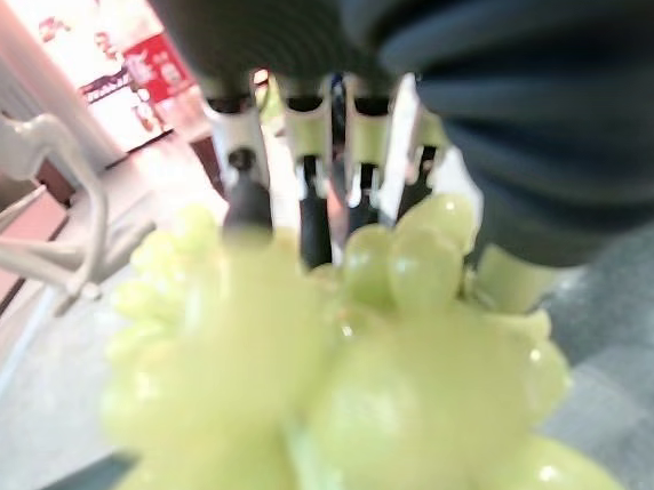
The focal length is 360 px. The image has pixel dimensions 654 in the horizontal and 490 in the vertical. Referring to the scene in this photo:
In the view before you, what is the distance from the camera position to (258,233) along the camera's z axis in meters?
0.08

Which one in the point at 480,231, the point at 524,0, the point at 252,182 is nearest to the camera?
the point at 524,0

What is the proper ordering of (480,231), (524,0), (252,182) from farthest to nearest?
(252,182) → (480,231) → (524,0)

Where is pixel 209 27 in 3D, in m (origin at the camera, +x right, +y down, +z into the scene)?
(-0.021, -0.038, 0.066)

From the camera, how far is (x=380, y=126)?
0.414ft

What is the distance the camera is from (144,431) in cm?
5.6

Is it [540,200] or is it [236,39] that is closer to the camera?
[540,200]

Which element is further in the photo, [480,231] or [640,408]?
[640,408]

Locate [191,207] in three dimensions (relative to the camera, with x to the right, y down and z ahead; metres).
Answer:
(-0.046, -0.012, 0.124)

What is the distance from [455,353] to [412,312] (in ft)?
0.03

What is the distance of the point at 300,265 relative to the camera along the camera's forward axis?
0.07 meters

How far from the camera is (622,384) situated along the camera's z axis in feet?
0.40

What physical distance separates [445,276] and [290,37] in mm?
53

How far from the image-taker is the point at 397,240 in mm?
72

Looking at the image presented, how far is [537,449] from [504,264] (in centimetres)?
3.2

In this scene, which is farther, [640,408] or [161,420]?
[640,408]

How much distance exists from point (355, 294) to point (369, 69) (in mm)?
50

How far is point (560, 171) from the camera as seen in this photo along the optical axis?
0.148ft

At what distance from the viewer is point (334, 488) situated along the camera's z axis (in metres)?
0.05

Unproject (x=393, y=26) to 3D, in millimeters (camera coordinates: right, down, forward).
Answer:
(9, -29, 50)

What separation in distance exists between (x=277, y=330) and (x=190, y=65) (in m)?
0.06

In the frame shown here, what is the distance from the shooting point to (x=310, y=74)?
8.0 centimetres
